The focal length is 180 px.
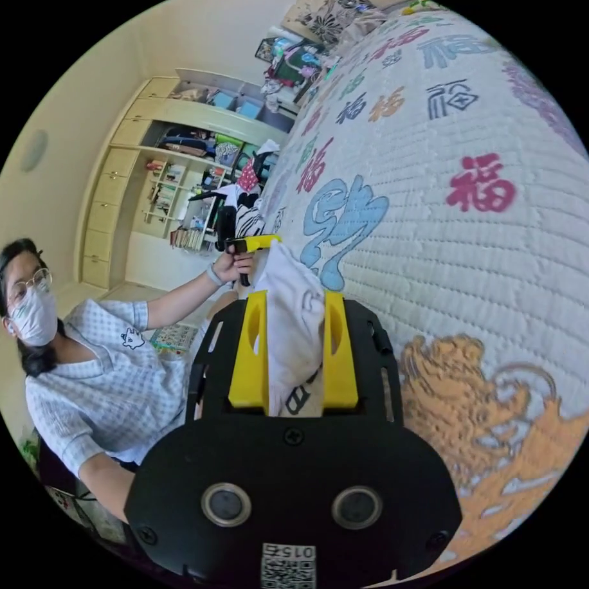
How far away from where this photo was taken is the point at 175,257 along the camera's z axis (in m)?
2.56

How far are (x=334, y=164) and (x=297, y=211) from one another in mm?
106

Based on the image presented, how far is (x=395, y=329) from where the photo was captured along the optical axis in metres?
0.10

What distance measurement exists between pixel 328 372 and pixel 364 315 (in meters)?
0.04

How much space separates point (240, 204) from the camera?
70.9cm

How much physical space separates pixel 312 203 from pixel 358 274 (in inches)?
6.34

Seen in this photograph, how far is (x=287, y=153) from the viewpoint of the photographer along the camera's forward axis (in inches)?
23.37

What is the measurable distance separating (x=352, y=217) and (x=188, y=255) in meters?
3.09

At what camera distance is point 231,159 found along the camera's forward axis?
1.93 metres

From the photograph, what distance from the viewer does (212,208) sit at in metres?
2.16

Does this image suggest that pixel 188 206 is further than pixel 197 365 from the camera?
Yes

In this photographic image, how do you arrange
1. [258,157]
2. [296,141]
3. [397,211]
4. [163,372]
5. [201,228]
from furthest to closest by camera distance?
[201,228] > [258,157] > [296,141] > [163,372] > [397,211]

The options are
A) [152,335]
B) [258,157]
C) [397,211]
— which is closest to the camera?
[397,211]

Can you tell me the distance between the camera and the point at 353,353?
7.5cm

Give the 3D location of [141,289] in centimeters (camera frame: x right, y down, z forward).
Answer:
(-262.1, -9.3, 242.4)

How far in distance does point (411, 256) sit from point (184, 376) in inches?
21.20

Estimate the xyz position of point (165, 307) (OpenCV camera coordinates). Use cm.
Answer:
(-37.9, 3.7, 44.7)

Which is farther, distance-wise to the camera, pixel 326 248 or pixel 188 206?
pixel 188 206

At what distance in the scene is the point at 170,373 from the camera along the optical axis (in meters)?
0.39

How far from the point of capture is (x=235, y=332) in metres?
0.09

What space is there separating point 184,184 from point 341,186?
3091 millimetres

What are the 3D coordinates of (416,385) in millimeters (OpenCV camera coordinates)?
(66, 49, 76)

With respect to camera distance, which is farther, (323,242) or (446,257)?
(323,242)
